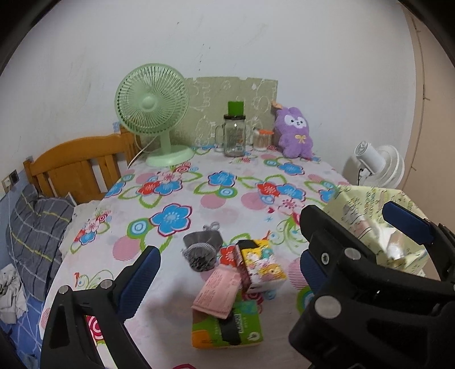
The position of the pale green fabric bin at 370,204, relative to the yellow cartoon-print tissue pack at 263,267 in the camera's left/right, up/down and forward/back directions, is 21 centimetres to the right, 7 centimetres up and 4 centimetres forward.
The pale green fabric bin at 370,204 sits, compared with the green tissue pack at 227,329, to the right in the photo.
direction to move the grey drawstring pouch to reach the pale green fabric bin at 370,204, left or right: right
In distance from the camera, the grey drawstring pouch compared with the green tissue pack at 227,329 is farther.
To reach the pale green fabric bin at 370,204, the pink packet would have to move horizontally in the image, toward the right.
